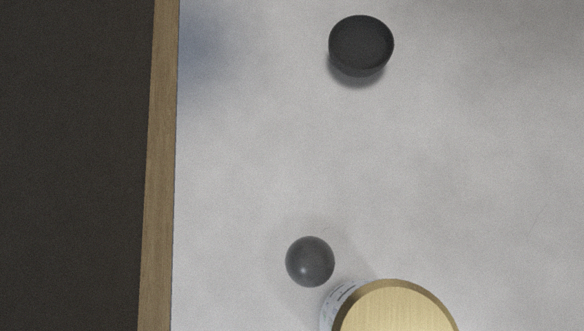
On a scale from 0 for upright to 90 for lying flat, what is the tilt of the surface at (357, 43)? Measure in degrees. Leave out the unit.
90
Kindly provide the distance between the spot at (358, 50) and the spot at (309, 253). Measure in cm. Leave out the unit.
20.9
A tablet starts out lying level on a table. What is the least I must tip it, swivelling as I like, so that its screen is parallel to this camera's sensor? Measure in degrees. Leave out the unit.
18
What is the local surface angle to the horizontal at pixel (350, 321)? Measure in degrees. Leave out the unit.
0
